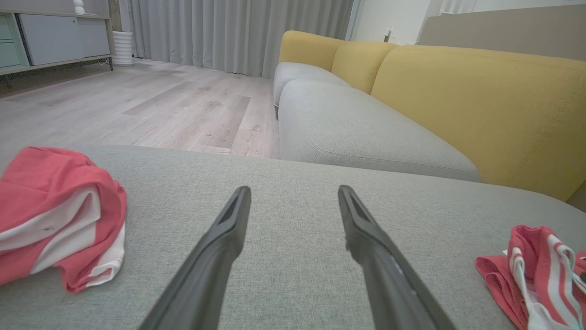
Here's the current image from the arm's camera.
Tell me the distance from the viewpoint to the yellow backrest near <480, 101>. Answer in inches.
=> 29 in
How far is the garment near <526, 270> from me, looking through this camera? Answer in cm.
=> 19 cm
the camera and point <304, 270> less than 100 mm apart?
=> no
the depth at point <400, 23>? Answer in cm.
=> 181 cm
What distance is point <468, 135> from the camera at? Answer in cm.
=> 76 cm
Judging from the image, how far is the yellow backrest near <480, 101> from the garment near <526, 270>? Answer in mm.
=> 759 mm
